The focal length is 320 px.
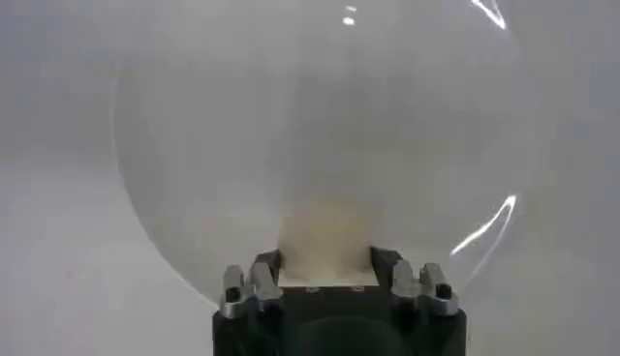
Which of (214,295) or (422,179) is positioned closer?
(214,295)

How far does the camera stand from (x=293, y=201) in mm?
245

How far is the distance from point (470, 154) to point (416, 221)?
0.069m

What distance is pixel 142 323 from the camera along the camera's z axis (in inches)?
9.30

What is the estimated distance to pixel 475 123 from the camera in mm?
250

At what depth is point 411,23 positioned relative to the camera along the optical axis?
0.246 meters

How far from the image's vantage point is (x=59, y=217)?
0.230m

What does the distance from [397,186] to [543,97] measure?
0.151 metres

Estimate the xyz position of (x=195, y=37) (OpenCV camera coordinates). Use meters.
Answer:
(-0.084, -0.105, 0.226)

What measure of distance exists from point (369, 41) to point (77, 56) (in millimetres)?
219

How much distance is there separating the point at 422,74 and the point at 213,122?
0.547 ft

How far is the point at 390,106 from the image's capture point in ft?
0.826

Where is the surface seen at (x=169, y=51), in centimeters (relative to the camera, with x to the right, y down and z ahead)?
(-10.1, -9.2, 22.0)

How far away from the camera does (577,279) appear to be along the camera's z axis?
27.3 cm

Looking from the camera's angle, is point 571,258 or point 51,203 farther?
point 571,258

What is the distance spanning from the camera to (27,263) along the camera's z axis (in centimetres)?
22.7

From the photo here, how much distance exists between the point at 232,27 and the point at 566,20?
0.282 metres

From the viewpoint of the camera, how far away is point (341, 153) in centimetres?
24.8

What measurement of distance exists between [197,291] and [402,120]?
0.659 feet

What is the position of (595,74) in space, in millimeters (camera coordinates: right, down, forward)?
(246, -94, 271)
